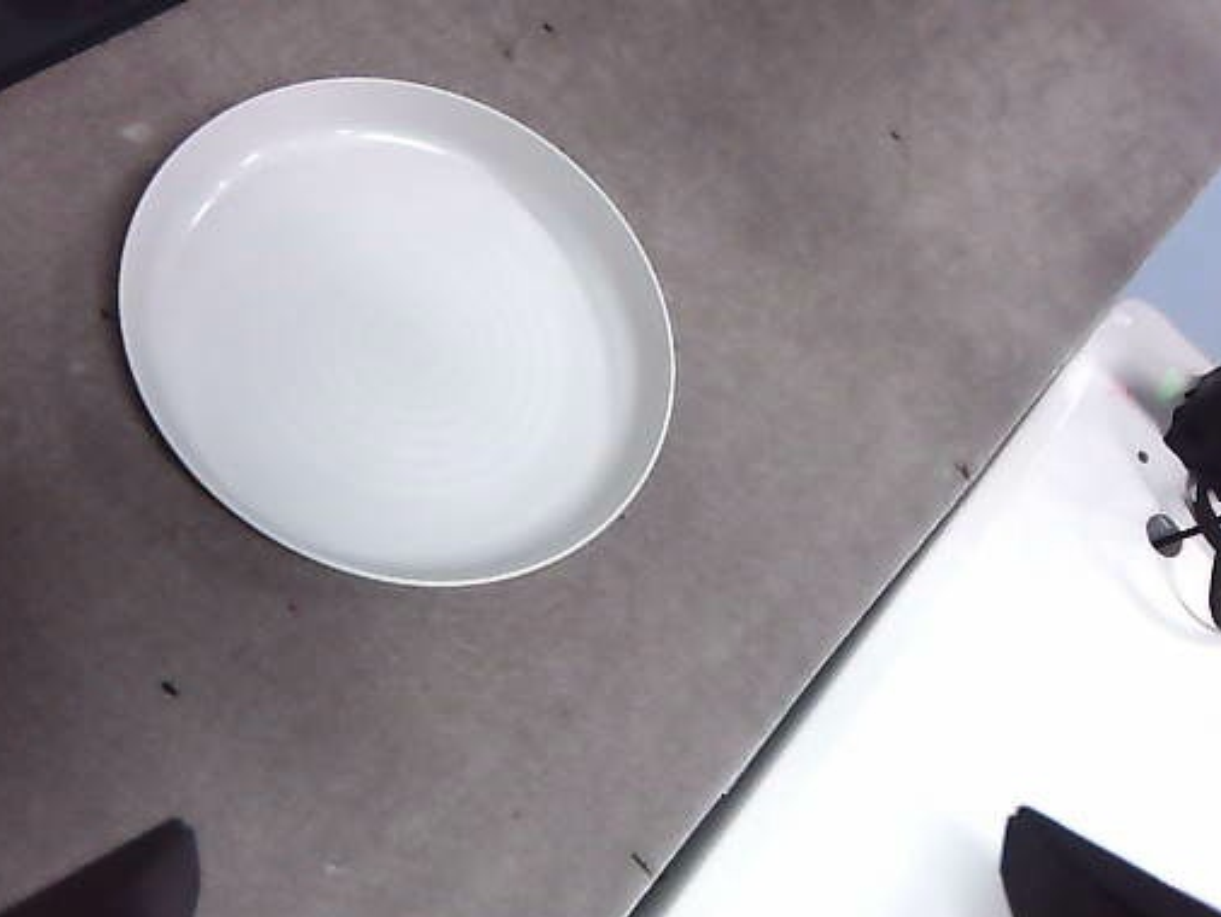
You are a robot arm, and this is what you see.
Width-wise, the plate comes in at 18.6 cm.
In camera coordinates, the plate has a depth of 38.2 cm.
